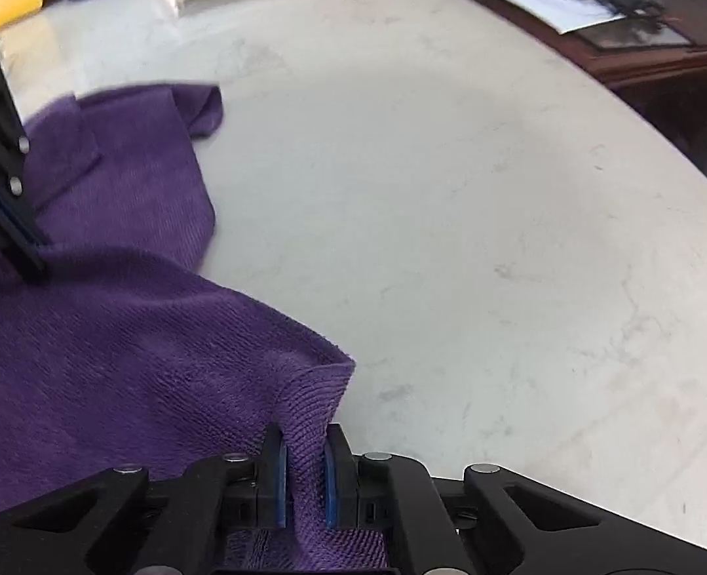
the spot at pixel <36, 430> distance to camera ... 17 centimetres
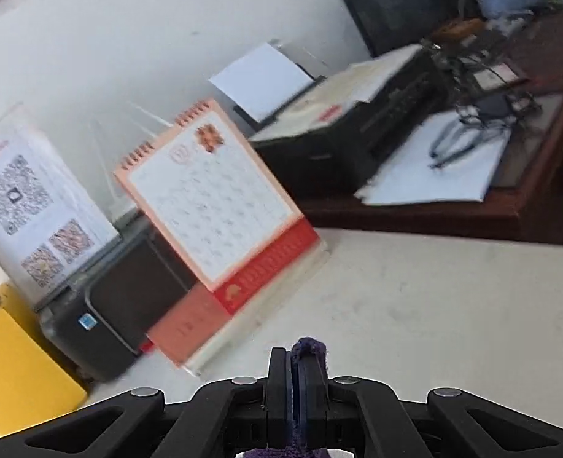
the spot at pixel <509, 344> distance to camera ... 36 centimetres
